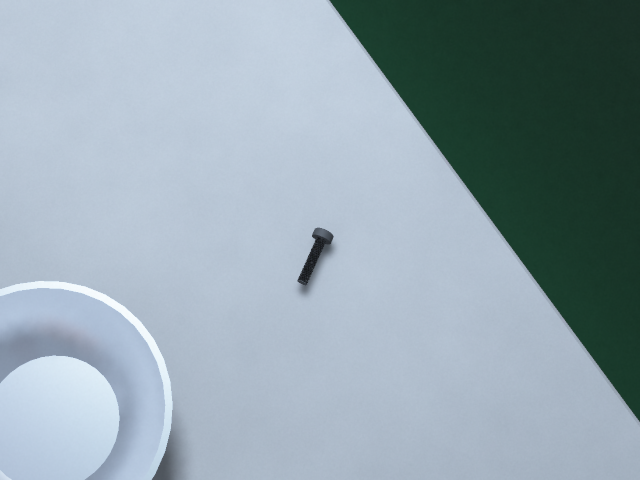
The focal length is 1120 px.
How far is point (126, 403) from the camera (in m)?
0.486
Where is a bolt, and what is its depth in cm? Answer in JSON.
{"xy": [315, 253], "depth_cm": 50.6}
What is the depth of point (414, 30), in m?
0.955
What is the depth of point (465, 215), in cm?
51.9
